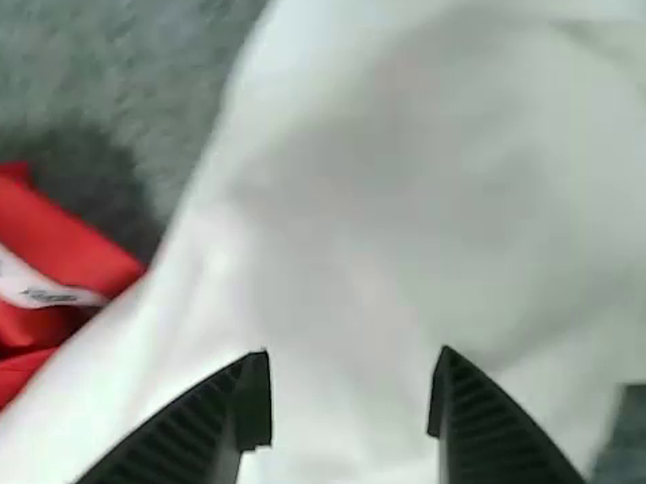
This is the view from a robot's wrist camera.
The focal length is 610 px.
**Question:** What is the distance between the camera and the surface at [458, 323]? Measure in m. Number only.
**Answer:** 0.186

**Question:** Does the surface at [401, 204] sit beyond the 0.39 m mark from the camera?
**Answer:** Nope.

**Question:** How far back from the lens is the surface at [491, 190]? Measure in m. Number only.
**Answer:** 0.183

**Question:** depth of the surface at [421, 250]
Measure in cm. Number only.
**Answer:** 18.6

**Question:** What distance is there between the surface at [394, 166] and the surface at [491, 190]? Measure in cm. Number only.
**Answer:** 3.0

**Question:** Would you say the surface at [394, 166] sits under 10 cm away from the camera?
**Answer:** Nope.

